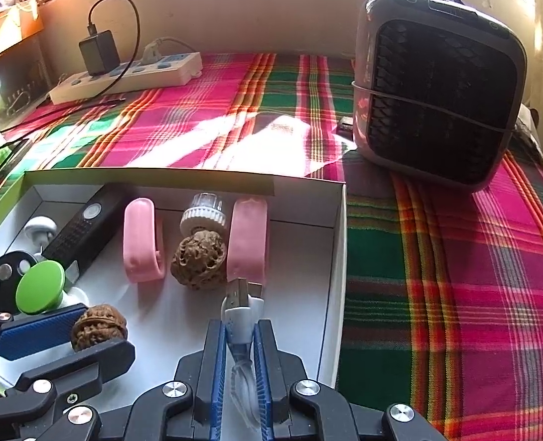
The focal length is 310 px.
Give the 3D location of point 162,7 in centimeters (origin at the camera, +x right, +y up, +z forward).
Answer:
(-16.5, 36.1, 39.7)

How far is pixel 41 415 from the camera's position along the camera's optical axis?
6.1 cm

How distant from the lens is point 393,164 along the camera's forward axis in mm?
206

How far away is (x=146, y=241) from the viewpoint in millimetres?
146

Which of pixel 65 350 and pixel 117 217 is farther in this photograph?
pixel 117 217

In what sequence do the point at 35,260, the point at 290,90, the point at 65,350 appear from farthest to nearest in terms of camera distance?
the point at 290,90
the point at 35,260
the point at 65,350

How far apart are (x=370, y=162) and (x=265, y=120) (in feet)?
0.336

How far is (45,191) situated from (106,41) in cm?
29.5

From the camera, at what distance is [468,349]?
12.5 centimetres

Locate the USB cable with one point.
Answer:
[241, 317]

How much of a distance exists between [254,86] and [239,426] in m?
0.336

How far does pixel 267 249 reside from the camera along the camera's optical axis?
6.27 inches

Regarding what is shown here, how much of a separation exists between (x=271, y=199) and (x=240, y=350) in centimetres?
8.5

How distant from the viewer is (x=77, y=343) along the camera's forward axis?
0.357 feet

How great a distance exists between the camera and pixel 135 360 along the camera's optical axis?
125 millimetres

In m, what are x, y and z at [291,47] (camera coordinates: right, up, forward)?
(0.038, 0.274, 0.431)

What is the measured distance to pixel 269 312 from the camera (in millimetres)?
143

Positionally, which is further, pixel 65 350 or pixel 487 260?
pixel 487 260
